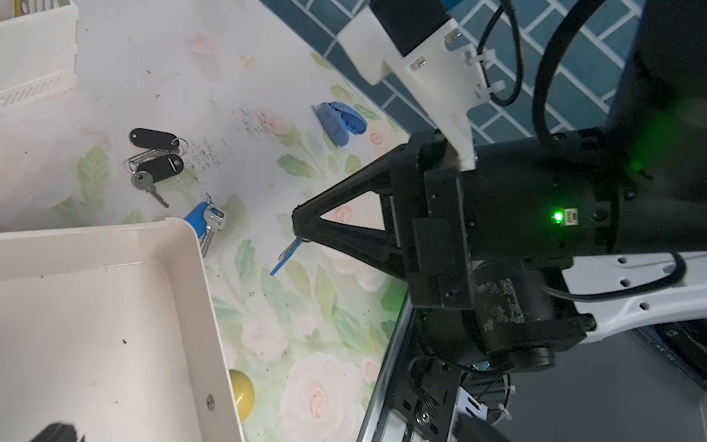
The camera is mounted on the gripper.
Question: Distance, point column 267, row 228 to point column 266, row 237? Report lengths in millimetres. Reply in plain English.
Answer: My estimate is 10 mm.

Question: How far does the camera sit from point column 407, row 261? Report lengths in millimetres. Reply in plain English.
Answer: It's roughly 221 mm from the lens.

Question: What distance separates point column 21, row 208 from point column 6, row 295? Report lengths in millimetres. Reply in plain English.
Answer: ~109 mm

